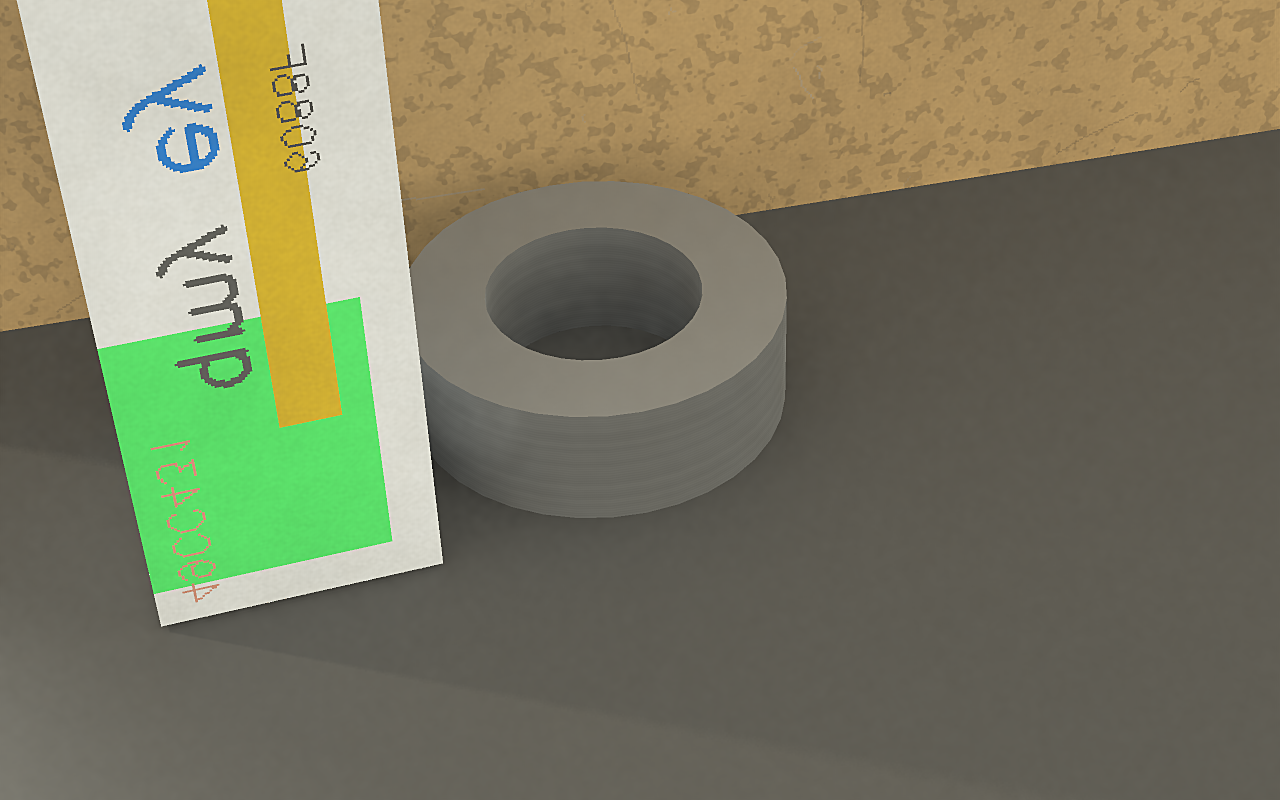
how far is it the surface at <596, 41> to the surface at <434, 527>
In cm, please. 8.6 cm
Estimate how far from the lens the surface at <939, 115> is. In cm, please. 38.0 cm
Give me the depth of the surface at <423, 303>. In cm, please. 33.6 cm
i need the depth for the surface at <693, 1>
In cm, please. 35.5 cm
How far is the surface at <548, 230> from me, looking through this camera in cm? 34.9 cm
